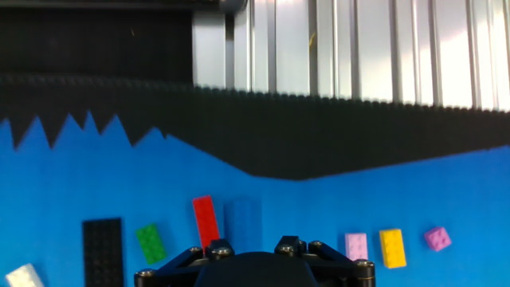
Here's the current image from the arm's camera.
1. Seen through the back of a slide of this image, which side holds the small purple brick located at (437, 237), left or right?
Left.
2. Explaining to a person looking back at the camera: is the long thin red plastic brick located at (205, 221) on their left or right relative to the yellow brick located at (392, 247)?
Right.
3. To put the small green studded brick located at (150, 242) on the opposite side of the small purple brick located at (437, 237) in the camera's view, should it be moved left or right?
Right.
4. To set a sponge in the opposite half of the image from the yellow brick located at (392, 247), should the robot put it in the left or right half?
Left.
